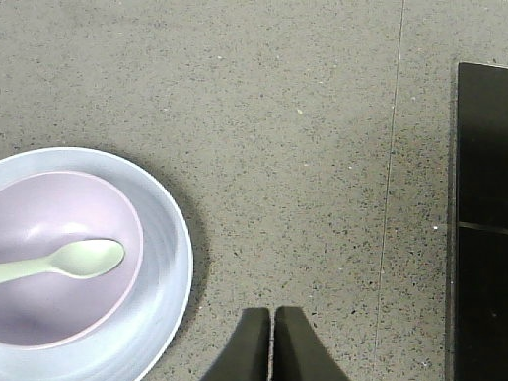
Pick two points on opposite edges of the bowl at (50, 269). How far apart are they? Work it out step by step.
Physical size ≈ 13.1 cm
Opposite edges: (50, 172), (50, 345)
Apparent size = 345 − 172 = 173 px
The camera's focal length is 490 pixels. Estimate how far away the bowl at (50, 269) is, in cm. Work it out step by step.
Depth = focal length × physical size / apparent size = 490 × 13.1 / 173 = 37.1 cm
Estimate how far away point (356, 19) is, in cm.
53.8
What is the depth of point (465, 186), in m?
0.443
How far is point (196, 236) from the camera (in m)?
0.414
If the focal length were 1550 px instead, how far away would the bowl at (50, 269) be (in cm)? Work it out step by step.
Depth = focal length × physical size / apparent size = 1550 × 13.1 / 173 = 117.4 cm
